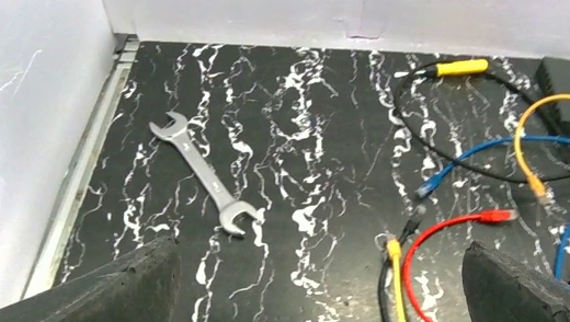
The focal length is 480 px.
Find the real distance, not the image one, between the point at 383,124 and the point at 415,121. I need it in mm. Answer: 49
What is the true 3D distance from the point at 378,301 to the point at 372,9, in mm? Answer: 481
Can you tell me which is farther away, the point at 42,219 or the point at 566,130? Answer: point at 566,130
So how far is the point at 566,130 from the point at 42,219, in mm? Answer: 688
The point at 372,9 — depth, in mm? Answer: 760
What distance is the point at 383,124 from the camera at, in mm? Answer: 660
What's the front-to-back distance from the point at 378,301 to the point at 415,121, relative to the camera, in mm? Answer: 189
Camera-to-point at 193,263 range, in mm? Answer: 509
